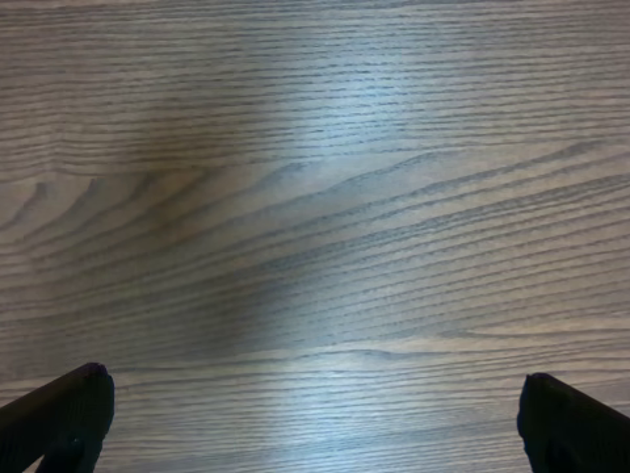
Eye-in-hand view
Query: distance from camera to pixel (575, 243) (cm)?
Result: 27.7 cm
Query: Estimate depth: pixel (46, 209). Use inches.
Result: 9.7 in
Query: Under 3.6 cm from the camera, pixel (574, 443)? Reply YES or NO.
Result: NO
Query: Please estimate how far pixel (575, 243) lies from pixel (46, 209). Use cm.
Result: 33.0 cm
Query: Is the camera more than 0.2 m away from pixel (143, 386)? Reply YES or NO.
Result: YES
